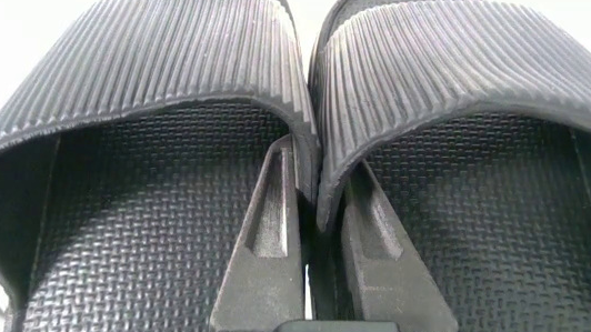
### Checking: how far is the spot at (239, 166) from my camera right now, in mm? Digits only.
135

### What's the z-distance of the spot at (188, 221) from the camera, in mm? Digits only.
122

### Is the spot at (500, 148) nearer than 300mm to the camera or not? True or false?
True.

